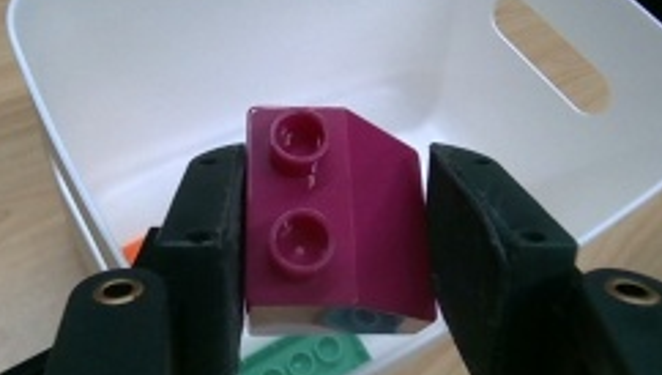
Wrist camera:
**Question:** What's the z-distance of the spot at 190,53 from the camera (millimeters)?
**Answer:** The spot at 190,53 sits about 285 mm away.

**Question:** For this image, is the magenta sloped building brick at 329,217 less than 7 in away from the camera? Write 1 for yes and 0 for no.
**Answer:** 1

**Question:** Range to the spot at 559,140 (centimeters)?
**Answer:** Around 33.9 cm.

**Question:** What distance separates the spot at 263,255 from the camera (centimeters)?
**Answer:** I'd say 9.0 cm.

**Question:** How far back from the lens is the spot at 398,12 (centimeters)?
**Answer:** Somewhere near 36.0 cm.

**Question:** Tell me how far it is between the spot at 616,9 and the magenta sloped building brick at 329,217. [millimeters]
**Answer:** The distance is about 254 mm.

